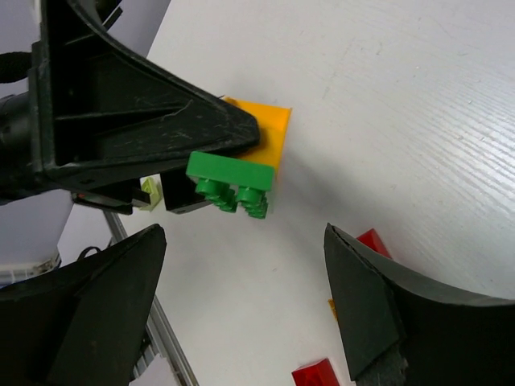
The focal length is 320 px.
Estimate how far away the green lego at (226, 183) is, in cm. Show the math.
Actual size ≈ 3.0 cm
Edges: (187, 175), (266, 192)
Size in the image = sqrt((266 - 187)^2 + (192 - 175)^2) = 81 px
Depth = focal length * actual size / size in the image = 320 * 3.0 / 81 = 11.9 cm
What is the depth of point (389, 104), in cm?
28.0
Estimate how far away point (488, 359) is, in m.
0.049
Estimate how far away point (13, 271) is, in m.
0.738
